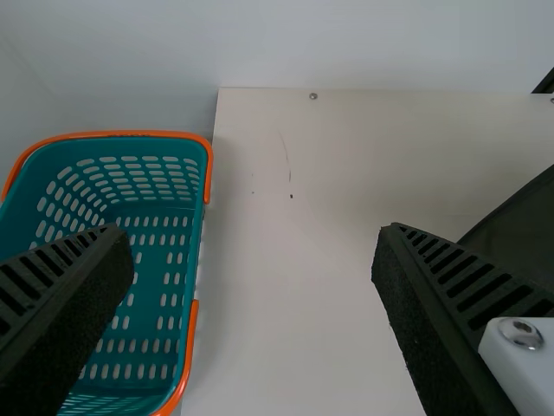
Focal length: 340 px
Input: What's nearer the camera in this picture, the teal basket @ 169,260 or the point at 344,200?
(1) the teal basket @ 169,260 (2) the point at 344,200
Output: (2) the point at 344,200
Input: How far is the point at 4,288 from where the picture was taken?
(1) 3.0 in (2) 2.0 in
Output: (1) 3.0 in
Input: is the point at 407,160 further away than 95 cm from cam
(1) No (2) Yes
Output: (1) No
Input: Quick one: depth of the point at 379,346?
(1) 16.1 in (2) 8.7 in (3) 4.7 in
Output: (1) 16.1 in
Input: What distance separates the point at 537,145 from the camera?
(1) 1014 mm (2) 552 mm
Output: (2) 552 mm
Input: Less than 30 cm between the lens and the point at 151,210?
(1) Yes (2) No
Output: (2) No
